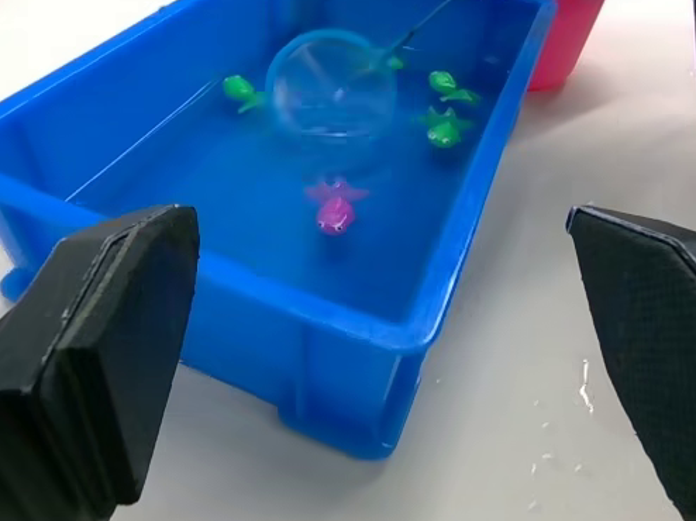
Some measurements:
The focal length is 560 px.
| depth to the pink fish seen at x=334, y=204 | 26.6 cm. |
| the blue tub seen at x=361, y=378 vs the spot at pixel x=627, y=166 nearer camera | The blue tub seen at x=361, y=378. |
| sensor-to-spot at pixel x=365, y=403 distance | 18.1 cm. |
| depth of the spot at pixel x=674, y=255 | 7.0 cm. |
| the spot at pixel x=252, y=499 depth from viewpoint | 18.9 cm. |
